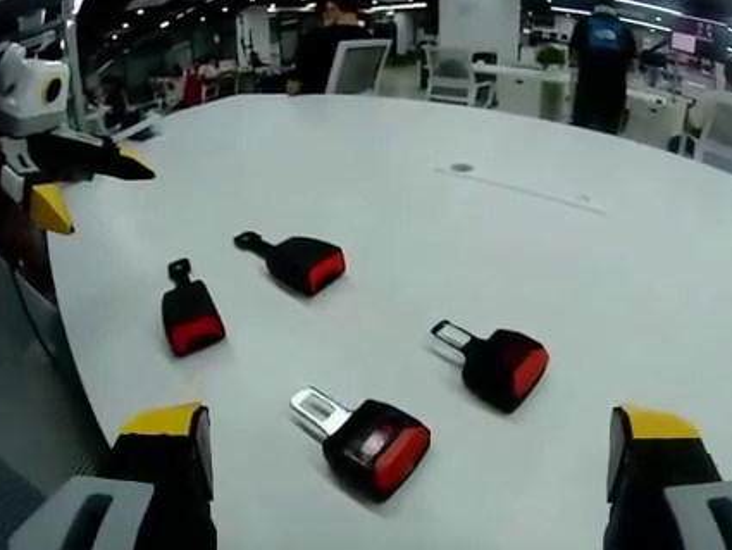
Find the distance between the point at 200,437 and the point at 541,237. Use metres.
around 0.418 metres
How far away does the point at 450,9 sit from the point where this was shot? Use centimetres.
around 390.4 centimetres
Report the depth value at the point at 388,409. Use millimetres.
around 203 millimetres
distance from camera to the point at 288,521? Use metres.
around 0.170 metres
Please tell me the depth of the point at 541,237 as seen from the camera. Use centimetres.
around 39.8 centimetres
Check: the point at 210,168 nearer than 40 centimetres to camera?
no
